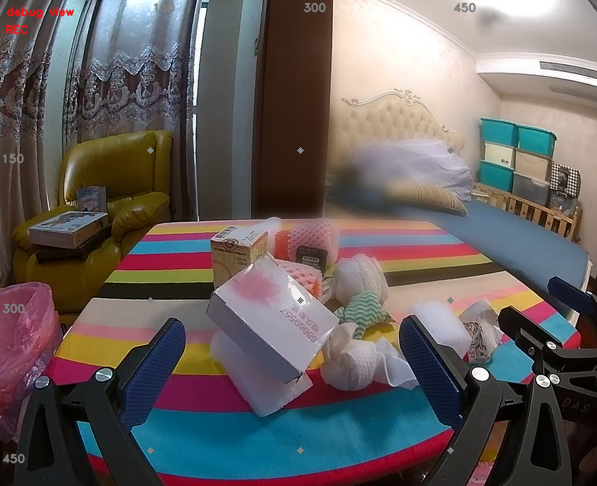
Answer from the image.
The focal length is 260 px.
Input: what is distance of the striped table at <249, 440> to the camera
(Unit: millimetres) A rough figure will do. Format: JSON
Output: {"answer_mm": 158}
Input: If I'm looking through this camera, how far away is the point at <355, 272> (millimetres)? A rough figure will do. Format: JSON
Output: {"answer_mm": 316}
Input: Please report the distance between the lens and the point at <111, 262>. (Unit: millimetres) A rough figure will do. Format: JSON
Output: {"answer_mm": 849}
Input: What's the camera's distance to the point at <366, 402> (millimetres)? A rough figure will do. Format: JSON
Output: {"answer_mm": 197}
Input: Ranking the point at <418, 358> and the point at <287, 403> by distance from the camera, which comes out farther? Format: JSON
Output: {"answer": "point at <287, 403>"}
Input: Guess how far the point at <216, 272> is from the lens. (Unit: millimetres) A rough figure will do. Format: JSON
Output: {"answer_mm": 287}
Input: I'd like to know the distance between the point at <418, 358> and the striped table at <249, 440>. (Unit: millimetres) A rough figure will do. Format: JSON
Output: {"answer_mm": 158}
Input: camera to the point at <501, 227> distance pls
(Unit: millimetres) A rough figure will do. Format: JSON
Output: {"answer_mm": 1275}
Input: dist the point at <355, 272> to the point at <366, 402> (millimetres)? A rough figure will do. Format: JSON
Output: {"answer_mm": 162}
